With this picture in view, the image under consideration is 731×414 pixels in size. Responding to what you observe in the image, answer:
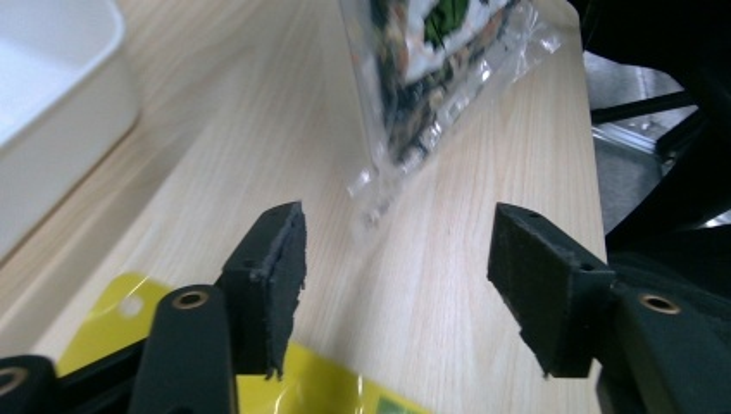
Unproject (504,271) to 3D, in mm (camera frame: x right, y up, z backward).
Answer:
(36, -17, -97)

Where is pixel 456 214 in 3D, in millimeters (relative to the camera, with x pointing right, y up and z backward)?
(49, -4, -202)

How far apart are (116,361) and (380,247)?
5.17 inches

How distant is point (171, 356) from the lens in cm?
5.3

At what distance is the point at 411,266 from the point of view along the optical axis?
18.1cm

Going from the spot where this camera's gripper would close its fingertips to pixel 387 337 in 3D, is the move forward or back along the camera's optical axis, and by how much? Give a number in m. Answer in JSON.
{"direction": "forward", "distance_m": 0.049}

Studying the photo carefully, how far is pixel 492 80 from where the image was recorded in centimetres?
26.7

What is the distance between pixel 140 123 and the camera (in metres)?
0.188

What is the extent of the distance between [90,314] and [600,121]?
5.020 feet

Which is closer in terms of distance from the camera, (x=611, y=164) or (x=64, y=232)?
(x=64, y=232)

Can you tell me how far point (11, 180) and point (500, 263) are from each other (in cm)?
15.9

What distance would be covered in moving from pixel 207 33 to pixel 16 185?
0.468ft

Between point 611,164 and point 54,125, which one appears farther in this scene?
point 611,164

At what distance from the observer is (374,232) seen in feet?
0.611

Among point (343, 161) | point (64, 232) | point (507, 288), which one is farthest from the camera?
point (343, 161)

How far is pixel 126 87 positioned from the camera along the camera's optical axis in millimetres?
164

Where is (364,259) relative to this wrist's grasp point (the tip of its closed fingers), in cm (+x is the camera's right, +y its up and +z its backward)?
(-1.0, -1.7, -6.4)

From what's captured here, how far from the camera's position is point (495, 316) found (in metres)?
0.178

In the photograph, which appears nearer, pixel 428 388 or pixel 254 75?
pixel 428 388

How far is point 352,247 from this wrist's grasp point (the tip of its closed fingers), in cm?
6.9

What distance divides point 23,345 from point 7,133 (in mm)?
75

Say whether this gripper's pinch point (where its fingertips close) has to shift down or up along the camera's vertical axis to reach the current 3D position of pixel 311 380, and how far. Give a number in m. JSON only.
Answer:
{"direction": "down", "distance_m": 0.055}

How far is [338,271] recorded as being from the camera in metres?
0.172

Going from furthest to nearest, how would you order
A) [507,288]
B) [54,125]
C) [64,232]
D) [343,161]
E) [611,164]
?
[611,164], [343,161], [64,232], [54,125], [507,288]

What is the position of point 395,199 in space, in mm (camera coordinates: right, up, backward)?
(16, 4, -199)

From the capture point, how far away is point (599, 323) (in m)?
0.072

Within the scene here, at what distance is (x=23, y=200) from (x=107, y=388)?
0.382ft
